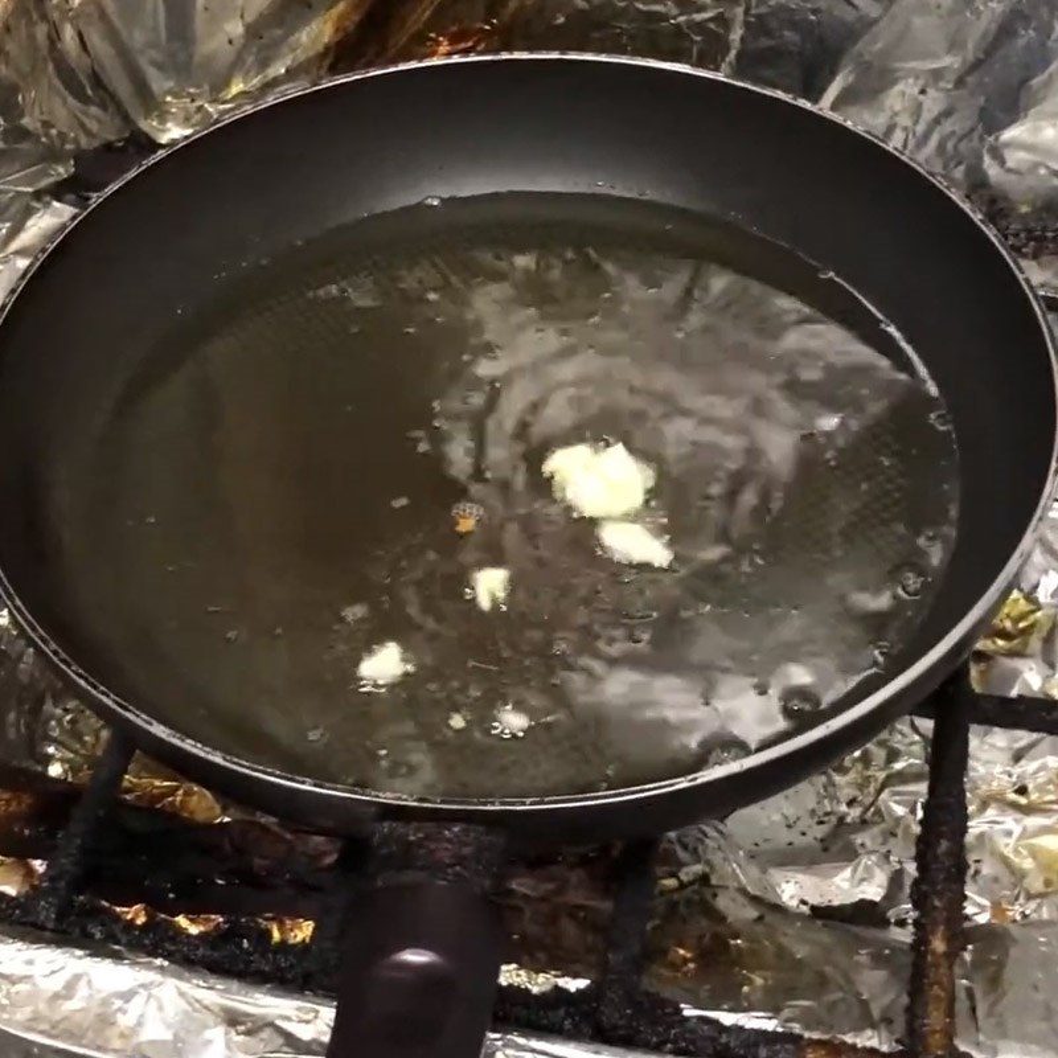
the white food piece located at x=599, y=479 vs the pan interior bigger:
the pan interior
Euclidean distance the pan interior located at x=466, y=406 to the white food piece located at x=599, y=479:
42 mm
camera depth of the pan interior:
483 mm
